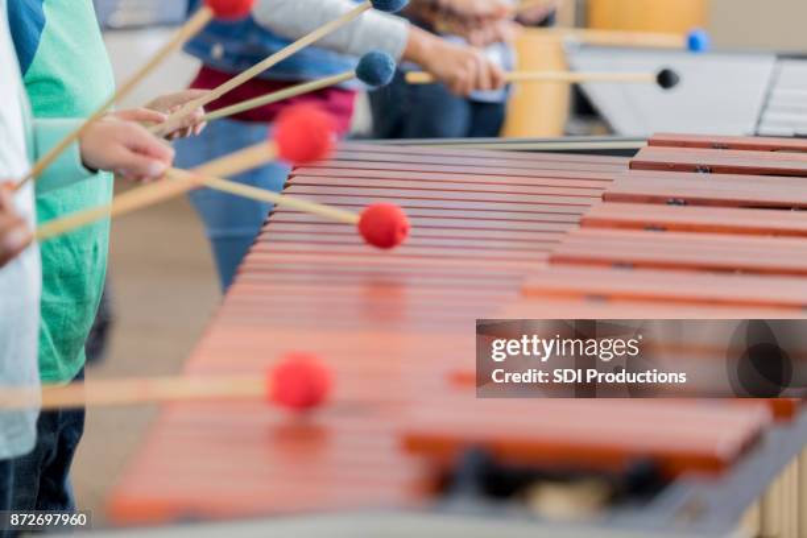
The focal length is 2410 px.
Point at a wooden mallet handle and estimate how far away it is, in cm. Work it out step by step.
Location: (570, 77)
Edge pixels: (406, 77), (678, 79)
Apparent span = √((678 − 406)² + (79 − 77)²) = 272 px
Actual span ≈ 36.0 cm
Depth = focal length × actual span / apparent span = 2410 × 36.0 / 272 = 319.0 cm
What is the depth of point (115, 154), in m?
2.262
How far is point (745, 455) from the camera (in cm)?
194.7
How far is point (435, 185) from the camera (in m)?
2.613
